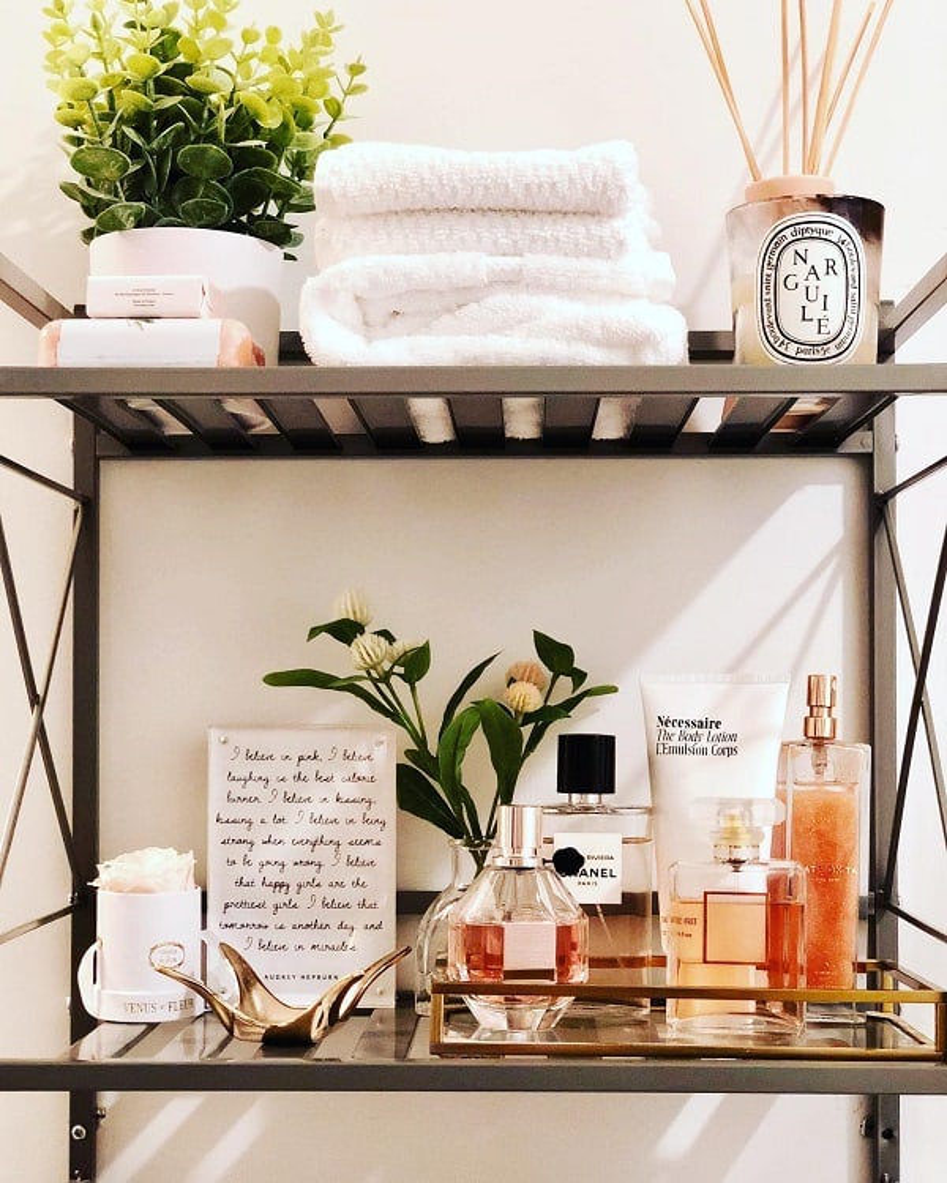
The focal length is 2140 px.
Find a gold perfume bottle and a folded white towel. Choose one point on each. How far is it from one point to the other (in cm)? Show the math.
Gold perfume bottle: pixel (737, 928), depth ~ 107.7 cm
Folded white towel: pixel (480, 319), depth ~ 109.7 cm
Offset across the image ~ 33.5 cm
Depth offset = 109.7 - 107.7 = 2.0 cm
Straight-line distance = sqrt(offset across the image**2 + depth offset**2) = sqrt(33.5**2 + 2.0**2) = 33.6 cm
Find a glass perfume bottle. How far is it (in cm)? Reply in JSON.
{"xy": [824, 832], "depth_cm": 111.5}
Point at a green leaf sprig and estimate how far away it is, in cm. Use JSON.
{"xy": [460, 715], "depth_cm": 118.6}
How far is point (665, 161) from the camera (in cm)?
126.2
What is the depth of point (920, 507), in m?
1.252
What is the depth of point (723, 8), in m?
1.266
